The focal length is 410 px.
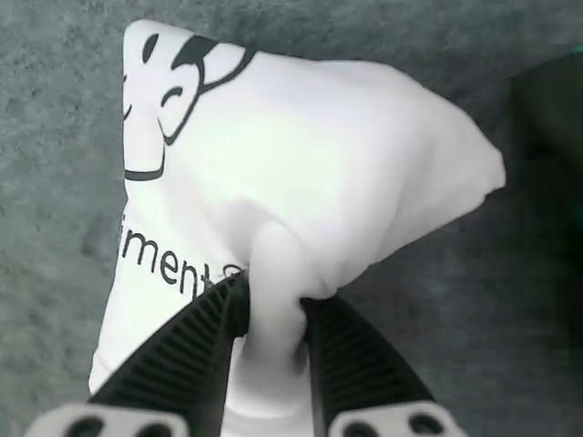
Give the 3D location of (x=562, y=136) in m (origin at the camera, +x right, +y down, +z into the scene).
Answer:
(0.103, -0.032, 0.162)

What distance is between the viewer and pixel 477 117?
19.7 centimetres

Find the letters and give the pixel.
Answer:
[168, 259]

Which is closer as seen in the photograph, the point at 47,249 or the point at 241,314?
the point at 241,314

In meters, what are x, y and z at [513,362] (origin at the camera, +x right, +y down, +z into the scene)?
(0.098, 0.066, 0.190)

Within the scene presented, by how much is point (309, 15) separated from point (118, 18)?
10.9cm

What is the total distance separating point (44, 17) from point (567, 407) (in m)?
0.344

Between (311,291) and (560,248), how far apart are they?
0.134 metres

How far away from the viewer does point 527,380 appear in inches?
7.43

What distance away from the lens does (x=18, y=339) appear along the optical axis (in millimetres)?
230

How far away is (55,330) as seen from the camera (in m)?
0.226

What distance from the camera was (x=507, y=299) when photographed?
0.191 metres

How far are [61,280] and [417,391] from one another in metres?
0.212

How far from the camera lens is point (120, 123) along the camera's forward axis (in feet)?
0.746

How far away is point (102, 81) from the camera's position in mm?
231

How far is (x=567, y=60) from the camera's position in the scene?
0.544ft

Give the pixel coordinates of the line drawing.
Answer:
(165, 91)

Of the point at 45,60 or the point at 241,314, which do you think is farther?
the point at 45,60
